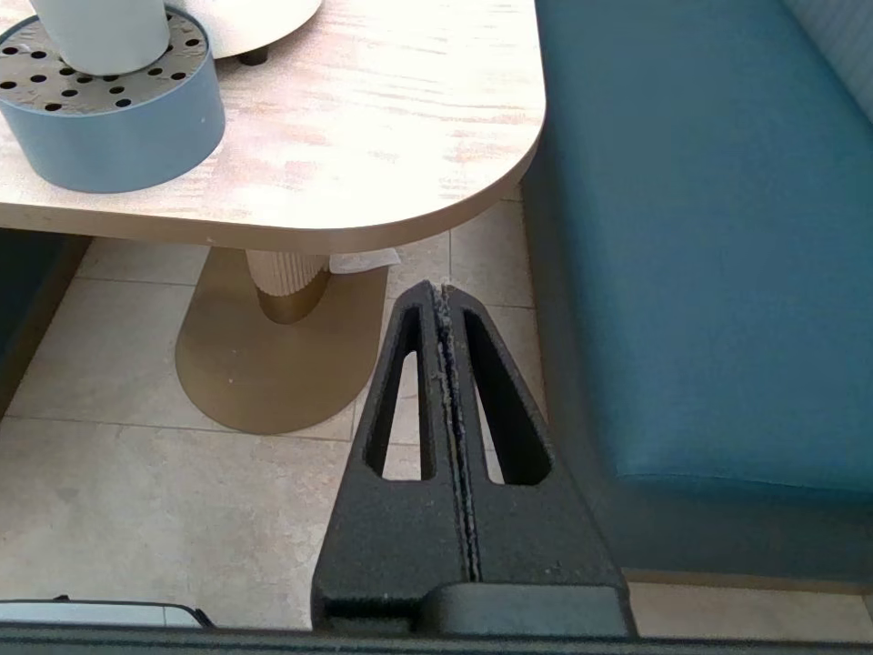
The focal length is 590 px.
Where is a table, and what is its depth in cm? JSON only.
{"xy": [362, 119], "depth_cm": 37.1}
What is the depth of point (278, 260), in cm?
101.5
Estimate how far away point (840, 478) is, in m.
0.570
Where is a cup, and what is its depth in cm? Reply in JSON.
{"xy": [103, 32], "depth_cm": 29.4}
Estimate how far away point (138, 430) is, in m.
1.018
